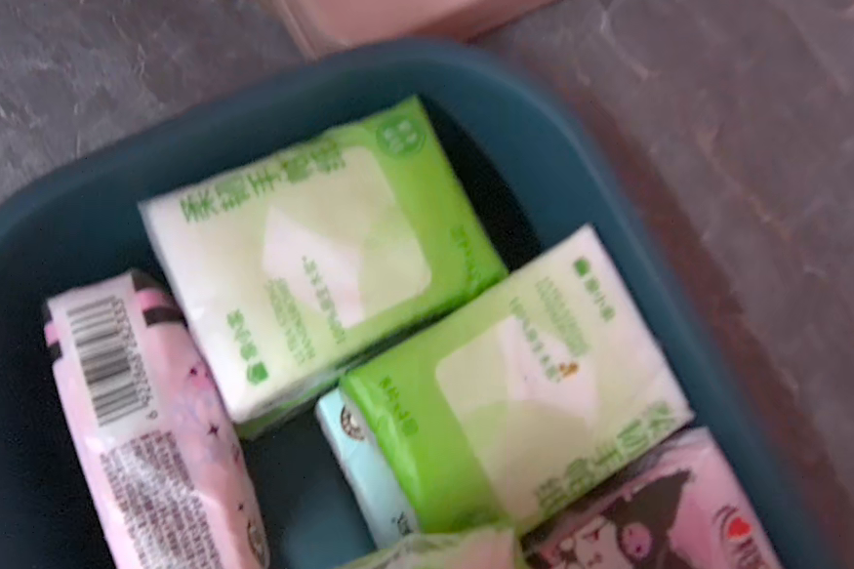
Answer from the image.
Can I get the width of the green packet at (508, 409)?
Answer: 5.0 centimetres, roughly.
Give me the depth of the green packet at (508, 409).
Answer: 15.4 centimetres from the camera.
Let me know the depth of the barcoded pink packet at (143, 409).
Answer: Depth: 14.3 centimetres.
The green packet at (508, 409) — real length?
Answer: Roughly 7.0 centimetres at its longest.
